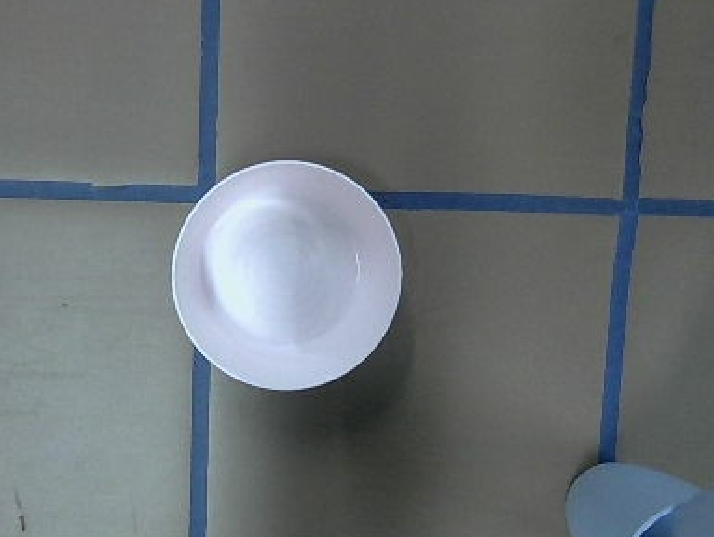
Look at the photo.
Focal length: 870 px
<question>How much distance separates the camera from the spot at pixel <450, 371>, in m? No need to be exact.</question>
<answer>Roughly 0.51 metres.</answer>
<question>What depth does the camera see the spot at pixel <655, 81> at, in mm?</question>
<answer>Roughly 506 millimetres from the viewpoint.</answer>
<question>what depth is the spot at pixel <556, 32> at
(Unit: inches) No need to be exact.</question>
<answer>20 inches or so.</answer>
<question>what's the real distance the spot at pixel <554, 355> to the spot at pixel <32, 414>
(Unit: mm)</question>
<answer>Around 306 millimetres.</answer>
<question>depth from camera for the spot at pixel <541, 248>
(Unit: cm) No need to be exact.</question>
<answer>Around 51 centimetres.</answer>
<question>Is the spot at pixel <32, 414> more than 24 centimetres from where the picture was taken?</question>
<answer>yes</answer>
